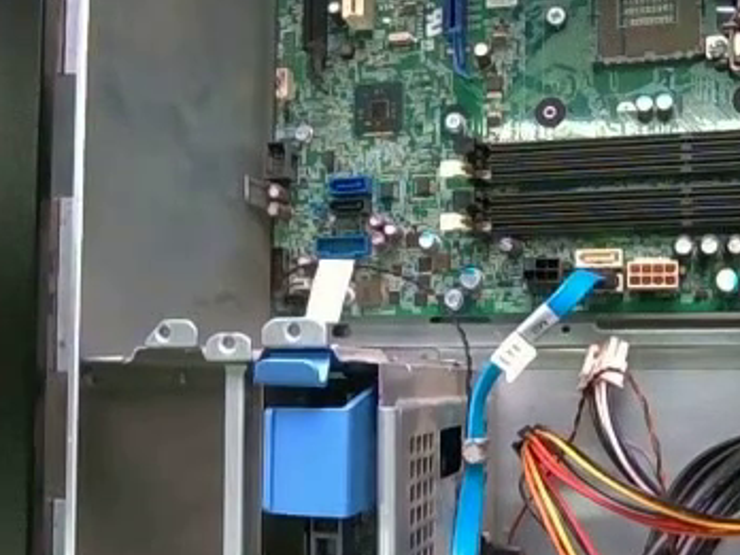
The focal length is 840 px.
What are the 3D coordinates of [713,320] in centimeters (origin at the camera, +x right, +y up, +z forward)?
(13.0, -1.6, 30.9)

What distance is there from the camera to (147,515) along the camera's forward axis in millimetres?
278

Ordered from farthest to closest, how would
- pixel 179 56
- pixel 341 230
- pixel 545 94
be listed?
pixel 341 230 > pixel 545 94 > pixel 179 56

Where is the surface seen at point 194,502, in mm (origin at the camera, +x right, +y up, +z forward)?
(-63, -82, 307)

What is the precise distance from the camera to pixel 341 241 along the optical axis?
0.35m

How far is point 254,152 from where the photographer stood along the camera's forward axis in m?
0.36

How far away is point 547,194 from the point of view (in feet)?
1.06

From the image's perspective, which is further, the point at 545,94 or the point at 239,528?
the point at 545,94

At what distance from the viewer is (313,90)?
1.207ft

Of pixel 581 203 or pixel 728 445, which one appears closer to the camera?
pixel 728 445

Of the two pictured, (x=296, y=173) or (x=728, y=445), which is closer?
(x=728, y=445)

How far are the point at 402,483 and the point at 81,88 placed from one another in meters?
0.13

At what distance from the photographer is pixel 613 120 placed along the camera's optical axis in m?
0.32

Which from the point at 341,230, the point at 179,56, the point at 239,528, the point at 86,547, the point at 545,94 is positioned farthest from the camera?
the point at 341,230

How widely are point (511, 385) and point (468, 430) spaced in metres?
0.07

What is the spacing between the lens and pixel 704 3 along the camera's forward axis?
1.036ft

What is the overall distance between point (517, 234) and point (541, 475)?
0.321ft

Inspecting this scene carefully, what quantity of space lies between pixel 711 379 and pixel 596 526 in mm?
72

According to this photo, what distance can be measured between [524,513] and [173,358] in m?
0.16

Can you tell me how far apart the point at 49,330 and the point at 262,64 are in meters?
0.19

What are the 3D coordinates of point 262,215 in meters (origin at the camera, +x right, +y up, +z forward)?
(-0.045, 0.026, 0.365)

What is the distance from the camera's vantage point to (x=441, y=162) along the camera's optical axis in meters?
0.34

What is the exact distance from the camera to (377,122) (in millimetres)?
355
